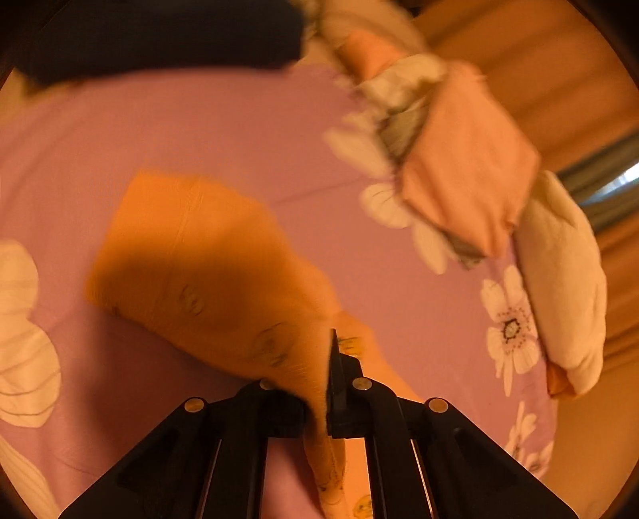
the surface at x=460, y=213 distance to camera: 28.3 cm
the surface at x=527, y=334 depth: 36.4 cm
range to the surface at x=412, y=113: 26.3 cm
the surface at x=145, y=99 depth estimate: 12.3 cm
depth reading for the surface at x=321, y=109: 24.8 cm
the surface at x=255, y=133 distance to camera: 17.7 cm
